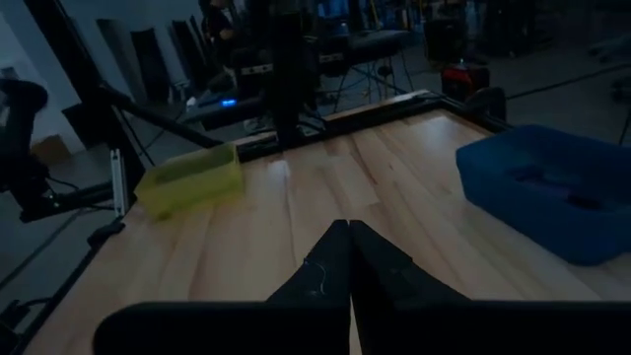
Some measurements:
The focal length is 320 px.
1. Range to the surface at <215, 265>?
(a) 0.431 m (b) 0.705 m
a
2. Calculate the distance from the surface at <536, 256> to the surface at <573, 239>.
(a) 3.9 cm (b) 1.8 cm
a
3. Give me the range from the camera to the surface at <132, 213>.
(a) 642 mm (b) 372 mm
a
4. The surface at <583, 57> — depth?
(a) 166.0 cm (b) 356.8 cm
b
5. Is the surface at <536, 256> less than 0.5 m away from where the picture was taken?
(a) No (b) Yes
b
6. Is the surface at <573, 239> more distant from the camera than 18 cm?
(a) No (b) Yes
b
